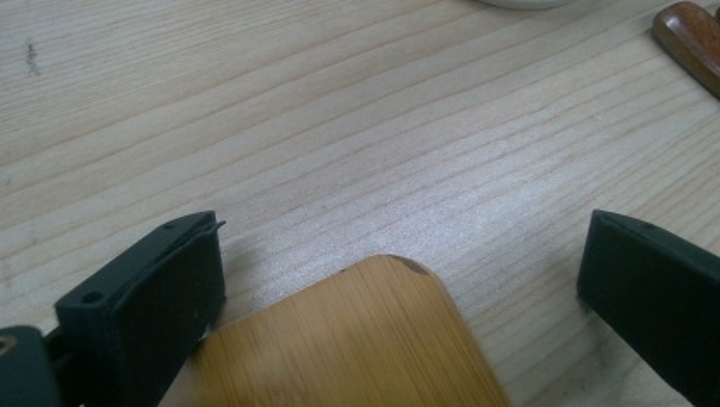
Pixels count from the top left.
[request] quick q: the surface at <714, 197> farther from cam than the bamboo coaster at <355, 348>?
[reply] yep
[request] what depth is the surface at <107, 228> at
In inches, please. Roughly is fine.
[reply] 4 in
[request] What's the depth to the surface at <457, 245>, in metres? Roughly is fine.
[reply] 0.10 m
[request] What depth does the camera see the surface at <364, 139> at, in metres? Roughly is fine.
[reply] 0.11 m
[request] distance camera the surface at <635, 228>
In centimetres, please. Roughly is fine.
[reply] 7 cm
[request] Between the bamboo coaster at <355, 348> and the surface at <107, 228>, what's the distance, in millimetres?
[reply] 79 mm
